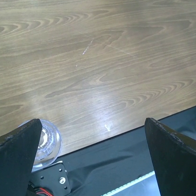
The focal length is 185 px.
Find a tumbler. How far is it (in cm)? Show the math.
Location: (47, 141)
Edge pixels: (45, 167), (52, 123)
Size in pixels = sqrt((52 - 45)**2 + (167 - 123)**2) = 45 px
Actual size ~ 9.4 cm
Distance = focal length * actual size / size in pixels = 185 * 9.4 / 45 = 38.6 cm
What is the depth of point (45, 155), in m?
0.40
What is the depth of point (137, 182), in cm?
46.5
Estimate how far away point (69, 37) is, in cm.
43.4
